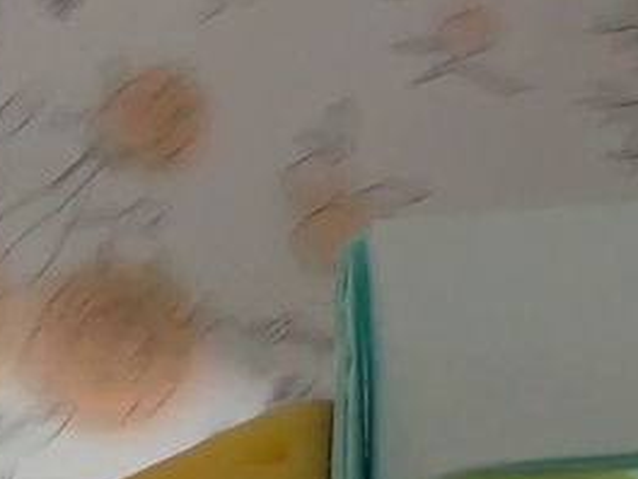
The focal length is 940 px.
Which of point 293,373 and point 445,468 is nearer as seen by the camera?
point 445,468

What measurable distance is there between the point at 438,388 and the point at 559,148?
0.104 m

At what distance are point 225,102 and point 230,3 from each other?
18 millimetres

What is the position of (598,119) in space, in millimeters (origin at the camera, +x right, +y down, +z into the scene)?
(48, -21, 159)

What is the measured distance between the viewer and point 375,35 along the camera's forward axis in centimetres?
16.4

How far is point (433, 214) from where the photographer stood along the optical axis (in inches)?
6.38

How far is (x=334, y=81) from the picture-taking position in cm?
16.4

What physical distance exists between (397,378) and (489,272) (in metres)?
0.013

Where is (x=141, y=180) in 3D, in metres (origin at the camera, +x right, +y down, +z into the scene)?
(-0.031, -0.011, 0.168)

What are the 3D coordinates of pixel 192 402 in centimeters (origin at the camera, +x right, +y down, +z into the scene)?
(-2.1, 2.7, 16.6)

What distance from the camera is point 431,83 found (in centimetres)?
16.2

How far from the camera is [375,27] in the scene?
164 mm

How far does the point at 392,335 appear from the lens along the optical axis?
6.9 centimetres

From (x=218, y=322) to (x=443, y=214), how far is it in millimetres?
43

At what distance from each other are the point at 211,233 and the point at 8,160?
0.040m

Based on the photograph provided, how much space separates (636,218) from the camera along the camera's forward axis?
78mm

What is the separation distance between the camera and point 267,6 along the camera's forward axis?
166mm

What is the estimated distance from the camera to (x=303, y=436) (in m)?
0.087

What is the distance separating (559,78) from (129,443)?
0.316 ft
